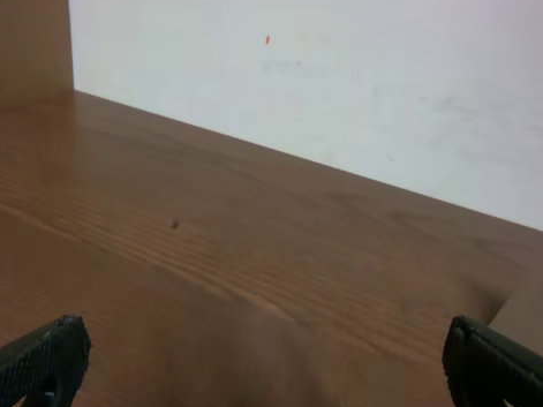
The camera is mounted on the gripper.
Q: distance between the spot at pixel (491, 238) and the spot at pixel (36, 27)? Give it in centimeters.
It's about 76 cm.
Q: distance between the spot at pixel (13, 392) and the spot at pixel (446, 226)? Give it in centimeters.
It's about 55 cm.
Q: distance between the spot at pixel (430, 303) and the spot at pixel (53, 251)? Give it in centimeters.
It's about 37 cm.
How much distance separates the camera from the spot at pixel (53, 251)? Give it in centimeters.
Roughly 34 cm from the viewpoint.
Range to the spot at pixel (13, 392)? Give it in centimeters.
Roughly 7 cm.
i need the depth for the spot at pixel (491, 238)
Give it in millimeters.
Its depth is about 534 mm.
